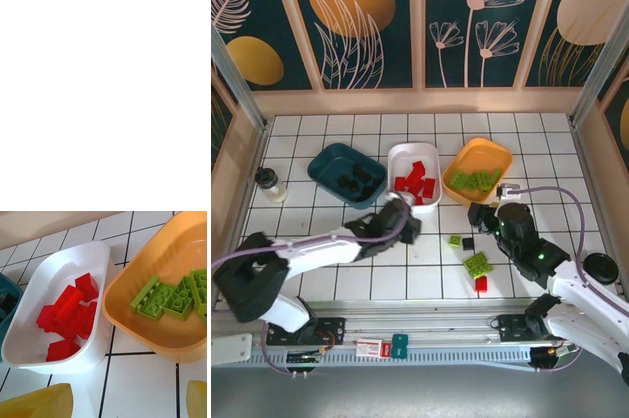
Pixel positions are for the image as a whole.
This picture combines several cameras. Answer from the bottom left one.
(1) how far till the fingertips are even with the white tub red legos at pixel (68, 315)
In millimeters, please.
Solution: The white tub red legos at pixel (68, 315) is 242 millimeters ahead.
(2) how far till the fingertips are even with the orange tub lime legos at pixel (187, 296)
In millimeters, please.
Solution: The orange tub lime legos at pixel (187, 296) is 205 millimeters ahead.
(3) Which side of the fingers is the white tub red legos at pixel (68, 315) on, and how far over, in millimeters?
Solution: Probably 94 millimeters to the left.
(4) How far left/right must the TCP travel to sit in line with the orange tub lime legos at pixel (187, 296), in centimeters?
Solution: Probably 8.6 centimeters to the right.
